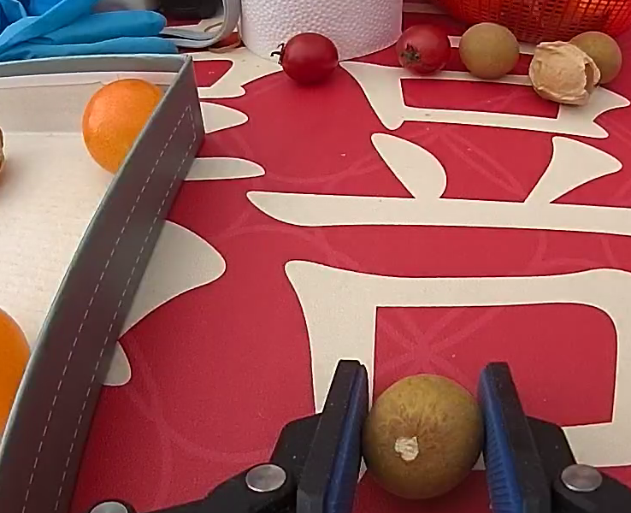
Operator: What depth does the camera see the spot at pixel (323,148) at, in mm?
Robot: 187mm
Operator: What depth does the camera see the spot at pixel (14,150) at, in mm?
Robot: 198mm
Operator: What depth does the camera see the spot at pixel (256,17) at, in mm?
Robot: 217mm
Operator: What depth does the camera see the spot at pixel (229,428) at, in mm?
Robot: 125mm
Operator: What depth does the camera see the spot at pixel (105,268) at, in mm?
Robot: 131mm
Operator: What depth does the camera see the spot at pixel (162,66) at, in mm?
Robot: 172mm
